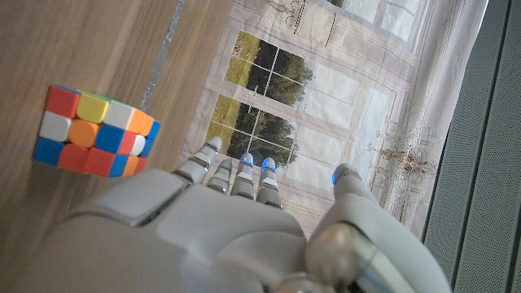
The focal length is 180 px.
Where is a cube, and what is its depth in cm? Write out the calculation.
Pixel: (93, 133)
Endpoints: (79, 144), (86, 121)
Span in the image = sqrt((86 - 79)^2 + (144 - 121)^2) = 24 px
Actual span: about 1.7 cm
Depth = focal length * actual span / span in the image = 180 * 1.7 / 24 = 12.8 cm
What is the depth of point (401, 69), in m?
0.628
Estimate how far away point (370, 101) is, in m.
0.606
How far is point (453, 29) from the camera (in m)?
0.646
